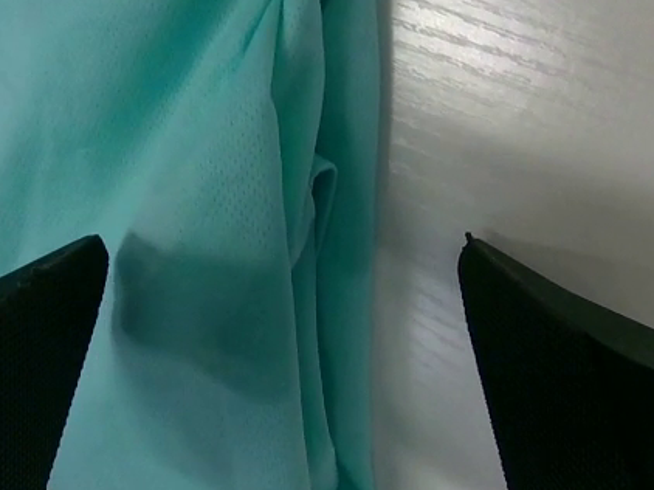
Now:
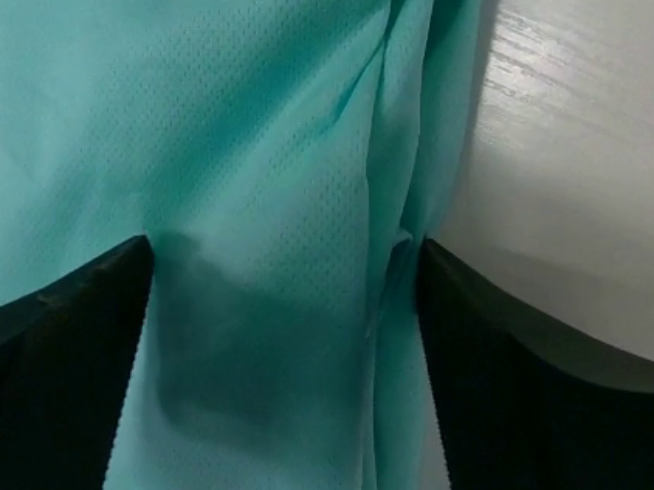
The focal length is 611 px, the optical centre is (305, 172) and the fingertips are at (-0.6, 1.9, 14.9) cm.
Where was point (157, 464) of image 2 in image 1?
[126, 376]
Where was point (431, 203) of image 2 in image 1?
[358, 141]
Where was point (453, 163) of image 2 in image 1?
[372, 100]
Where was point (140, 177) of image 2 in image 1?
[83, 133]
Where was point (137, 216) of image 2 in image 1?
[85, 170]
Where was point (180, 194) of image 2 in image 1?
[121, 144]
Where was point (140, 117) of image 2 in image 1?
[75, 75]
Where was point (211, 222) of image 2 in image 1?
[150, 163]
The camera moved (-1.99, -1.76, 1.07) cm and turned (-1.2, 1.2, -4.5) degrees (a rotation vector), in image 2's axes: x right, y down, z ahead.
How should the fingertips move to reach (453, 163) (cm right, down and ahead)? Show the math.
Match in image 1: (372, 100)
Lens distortion: small
Corrected for the turn = (372, 100) rotated by (1.2, -1.2, 4.5) degrees = (365, 92)
Shift in x = 365 − 453 = -88 px
Pixels from centre = 365 − 305 = 60 px
Depth = (focal length × move right − pixels from centre × move ahead) / shift = (611 × (-1.99) − 60 × 1.07) / (-88) = (-1215.89 − 64.2) / (-88) = -1280.09 / (-88) = 14.5 cm
Right of the camera = (x − centre x) × depth / focal length = (453 − 305) × 14.5 / 611 = 3.5 cm
Down from the camera = (y − centre y) × depth / focal length = (163 − 172) × 14.5 / 611 = -0.2 cm
From the fingertips = (right, down, depth) − fingertips = (3.5, -0.2, 14.5) − (-0.6, 1.9, 14.9) = (4.1, -2.1, -0.4) cm
Is that point where the fingertips would close? maybe
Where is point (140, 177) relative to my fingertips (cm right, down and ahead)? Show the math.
Match in image 1: (83, 133)
Lens distortion: small
Corrected for the turn = (83, 133) rotated by (1.2, -1.2, 4.5) degrees = (72, 102)
Shift in y = 102 − 177 = -75 px
Pixels from centre = 102 − 172 = -70 px
Depth = (focal length × move down − pixels from centre × move ahead) / shift = (611 × (-1.76) − (-70) × 1.07) / (-75) = (-1075.36 − (-74.9)) / (-75) = -1000.46 / (-75) = 13.3 cm
Right of the camera = (x − centre x) × depth / focal length = (140 − 305) × 13.3 / 611 = -3.6 cm
Down from the camera = (y − centre y) × depth / focal length = (177 − 172) × 13.3 / 611 = 0.1 cm
From the fingertips = (right, down, depth) − fingertips = (-3.6, 0.1, 13.3) − (-0.6, 1.9, 14.9) = (-3.0, -1.8, -1.6) cm
Is that point where the fingertips would close? no
